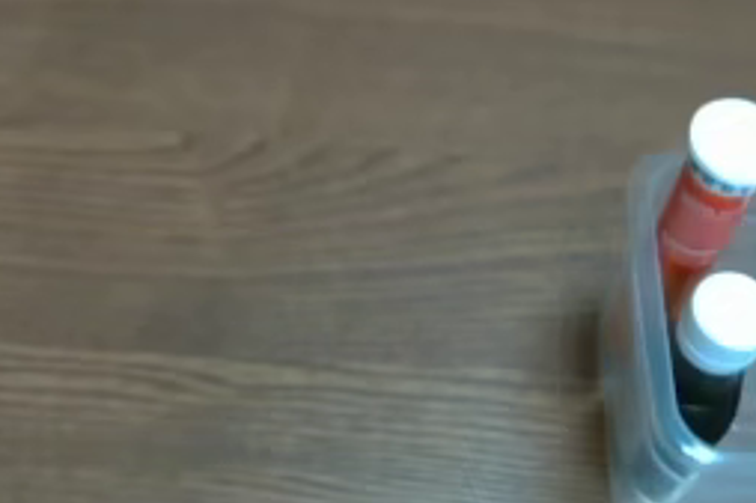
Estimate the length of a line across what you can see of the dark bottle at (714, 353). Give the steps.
True size ~ 2.6 cm
Edges: (676, 335), (746, 368)
Size in pixels = sqrt((746 - 676)**2 + (368 - 335)**2) = 77 px
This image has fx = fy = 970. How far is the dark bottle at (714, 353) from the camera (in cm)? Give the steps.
Depth = focal length * true size / size in pixels = 970 * 2.6 / 77 = 32.8 cm
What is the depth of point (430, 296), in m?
0.44
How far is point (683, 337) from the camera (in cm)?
32.8
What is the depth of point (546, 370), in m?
0.43
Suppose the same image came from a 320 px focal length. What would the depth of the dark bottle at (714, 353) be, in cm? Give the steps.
Depth = focal length * true size / size in pixels = 320 * 2.6 / 77 = 10.8 cm
